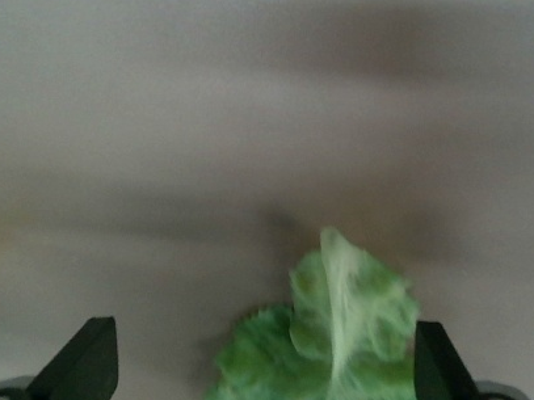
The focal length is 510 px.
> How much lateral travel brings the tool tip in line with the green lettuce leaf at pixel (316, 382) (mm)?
Right 18 mm
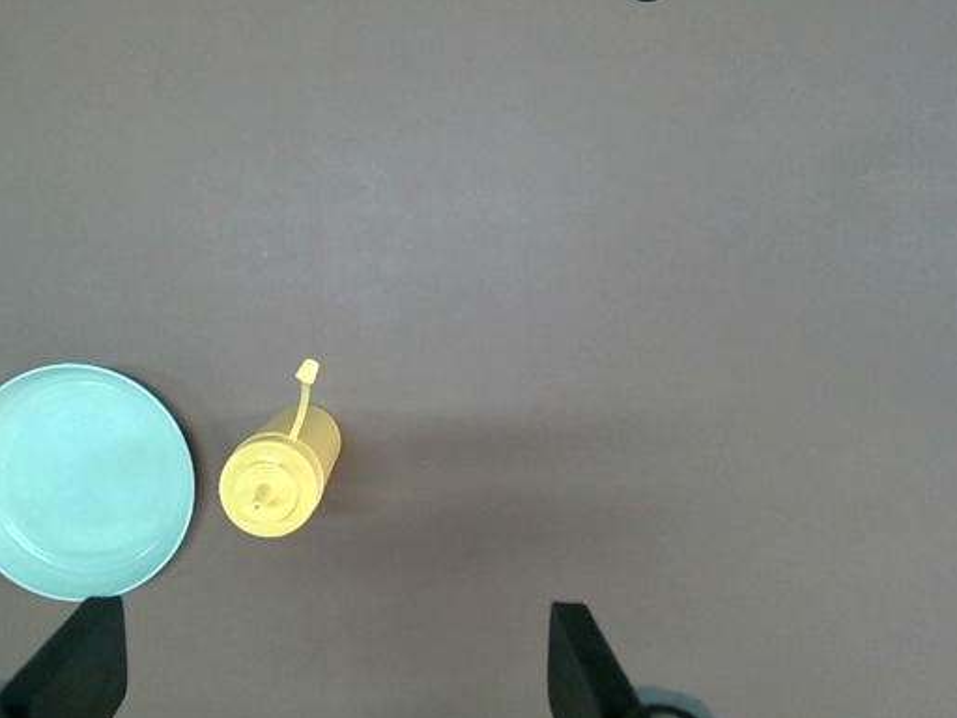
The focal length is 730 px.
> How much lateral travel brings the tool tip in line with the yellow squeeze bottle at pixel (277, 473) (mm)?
Left 55 mm
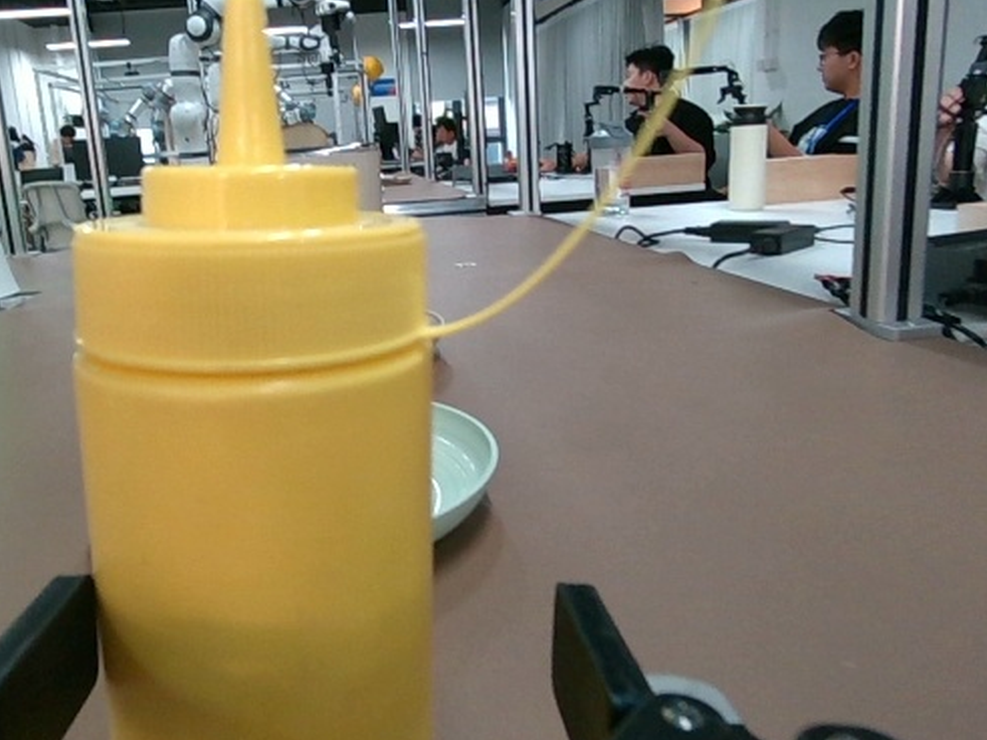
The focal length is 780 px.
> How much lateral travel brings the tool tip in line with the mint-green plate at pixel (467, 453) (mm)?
Right 56 mm
